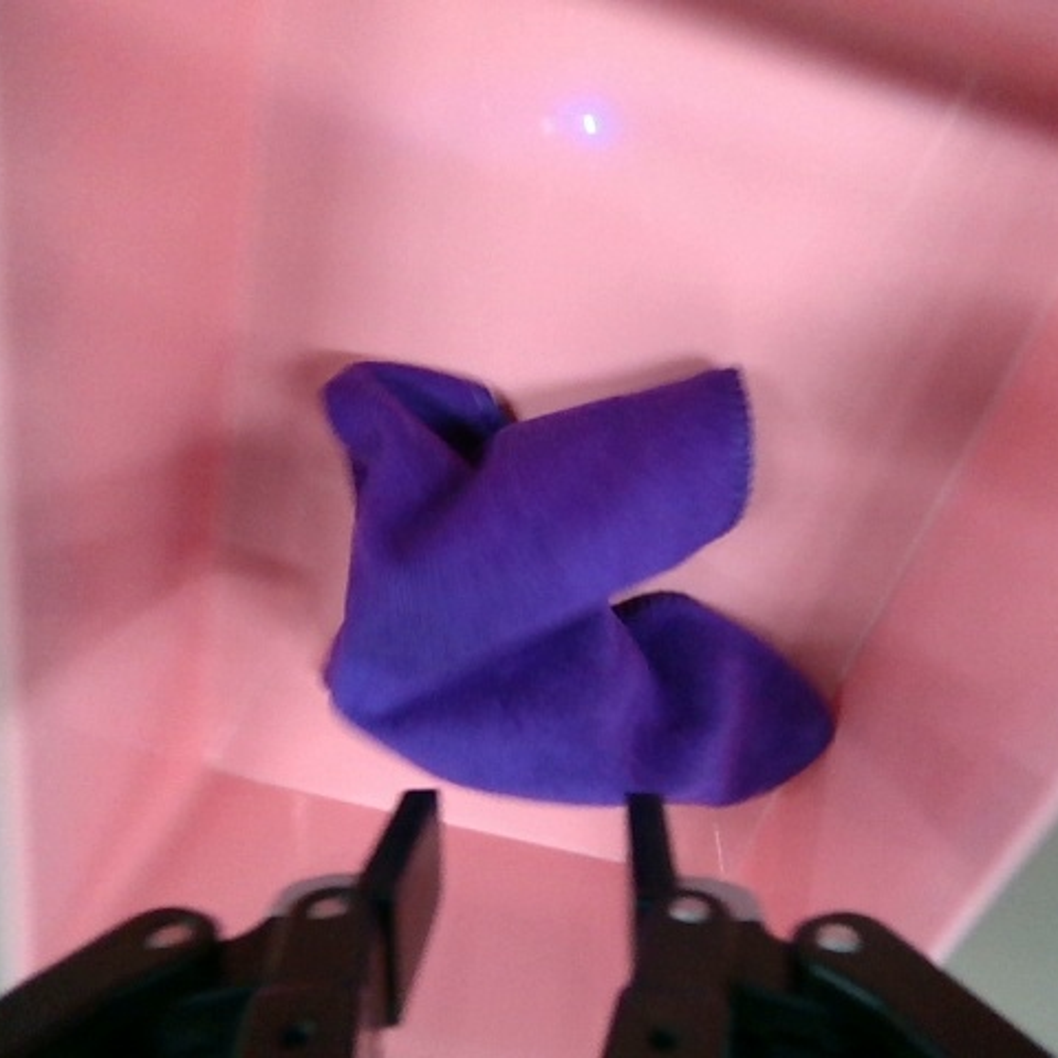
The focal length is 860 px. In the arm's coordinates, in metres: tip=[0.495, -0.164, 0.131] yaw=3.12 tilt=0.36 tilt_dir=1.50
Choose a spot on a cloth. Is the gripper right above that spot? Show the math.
Cloth: pixel (543, 627)
Where the gripper would land: (556, 612)
Error right in the image ≈ -0.005 m
Error up in the image ≈ -0.007 m
Image right, in the arm's axes = (cos(yaw), sin(yaw)) = (cos(3.12), sin(3.12)) = (-1.000, 0.022)
Image up, in the arm's axes = (-sin(yaw), cos(yaw)) = (-0.022, -1.000)
Move = error right × image right + error up × image up = -0.005 × (-1.000, 0.022) + (-0.007) × (-0.022, -1.000) = (0.005, 0.007) m
New position = tip + move = (0.495, -0.164) + (0.005, 0.007) = (0.500, -0.157) m
Distance to move = √(0.005² + 0.007²) = 0.009 m
Lined up (within 0.02 m)? 0.009 < 0.02, so yes
